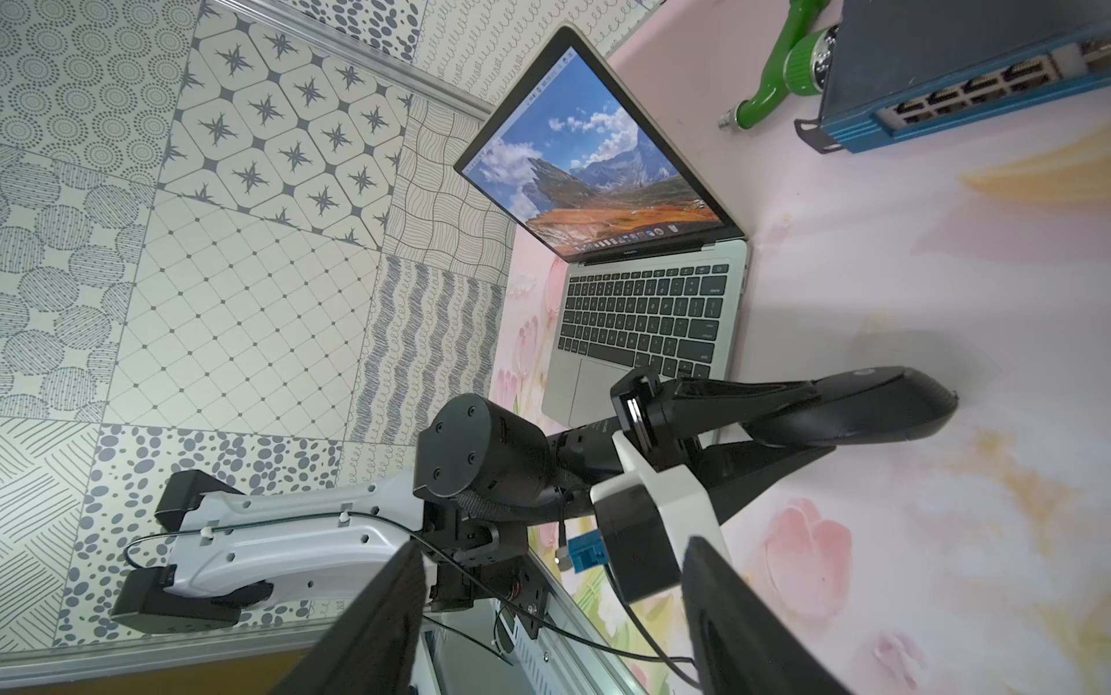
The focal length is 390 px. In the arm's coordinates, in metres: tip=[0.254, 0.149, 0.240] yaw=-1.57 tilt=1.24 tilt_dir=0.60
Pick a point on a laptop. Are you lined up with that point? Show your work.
Laptop: at (573, 160)
Where the gripper would land, going straight down: (934, 550)
Offset right in the picture ≈ -0.118 m
Offset up in the picture ≈ 0.292 m
Picture right, in the arm's axes = (cos(yaw), sin(yaw)) = (cos(-1.57), sin(-1.57)) = (0.001, -1.000)
Picture up, in the arm's axes = (-sin(yaw), cos(yaw)) = (1.000, 0.001)
Move = offset right · picture right + offset up · picture up = -0.118 · (0.001, -1.000) + 0.292 · (1.000, 0.001) = (0.292, 0.118) m
Goal = tip + move = (0.254, 0.149) + (0.292, 0.118) = (0.546, 0.267) m
Distance to move = √(0.292² + 0.118²) = 0.315 m
Lined up (within 0.02 m)? 0.315 ≥ 0.02, so no
